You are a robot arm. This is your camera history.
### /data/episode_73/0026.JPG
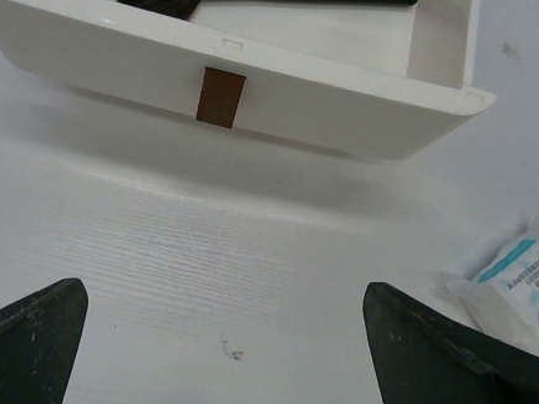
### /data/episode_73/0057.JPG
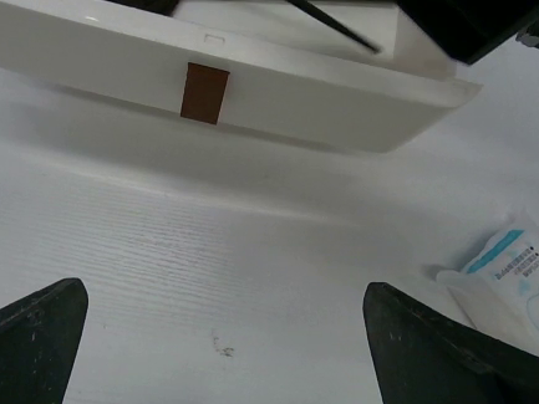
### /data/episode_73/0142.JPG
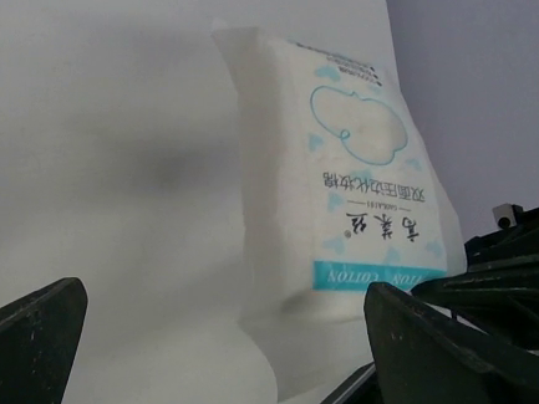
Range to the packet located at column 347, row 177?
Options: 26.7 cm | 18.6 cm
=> 18.6 cm
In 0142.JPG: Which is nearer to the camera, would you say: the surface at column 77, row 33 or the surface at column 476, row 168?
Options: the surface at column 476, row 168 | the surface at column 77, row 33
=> the surface at column 77, row 33
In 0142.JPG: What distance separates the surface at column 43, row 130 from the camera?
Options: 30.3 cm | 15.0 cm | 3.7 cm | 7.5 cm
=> 30.3 cm
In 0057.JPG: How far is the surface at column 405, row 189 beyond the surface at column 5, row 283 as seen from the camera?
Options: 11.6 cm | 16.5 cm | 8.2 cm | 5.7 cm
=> 8.2 cm
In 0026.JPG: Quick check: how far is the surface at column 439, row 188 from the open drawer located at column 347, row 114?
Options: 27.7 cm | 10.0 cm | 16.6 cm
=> 16.6 cm
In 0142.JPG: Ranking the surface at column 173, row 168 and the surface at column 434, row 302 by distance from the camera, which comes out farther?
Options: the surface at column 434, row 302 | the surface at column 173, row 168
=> the surface at column 173, row 168
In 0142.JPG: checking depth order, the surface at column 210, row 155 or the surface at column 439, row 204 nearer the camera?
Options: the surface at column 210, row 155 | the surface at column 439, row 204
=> the surface at column 439, row 204
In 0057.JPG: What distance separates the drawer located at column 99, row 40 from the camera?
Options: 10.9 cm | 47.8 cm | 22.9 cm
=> 22.9 cm
